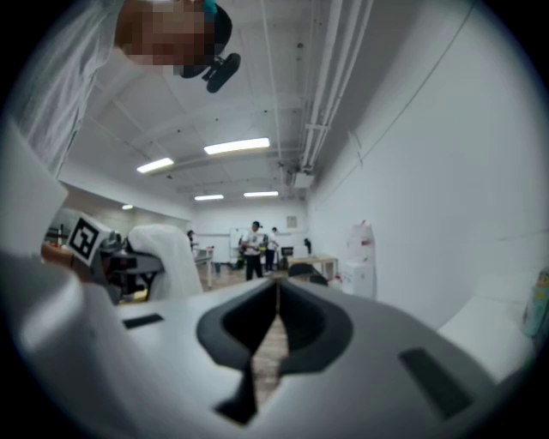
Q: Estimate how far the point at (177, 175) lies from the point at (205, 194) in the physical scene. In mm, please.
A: Roughly 1519 millimetres
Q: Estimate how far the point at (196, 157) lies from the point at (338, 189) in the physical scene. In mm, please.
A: Roughly 3886 millimetres
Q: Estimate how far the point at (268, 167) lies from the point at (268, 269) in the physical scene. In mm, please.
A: Roughly 3549 millimetres
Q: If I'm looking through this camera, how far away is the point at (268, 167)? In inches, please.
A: Roughly 154.1 inches
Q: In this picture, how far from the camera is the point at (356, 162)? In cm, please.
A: Roughly 158.6 centimetres
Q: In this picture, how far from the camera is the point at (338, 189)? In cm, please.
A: Roughly 228.4 centimetres
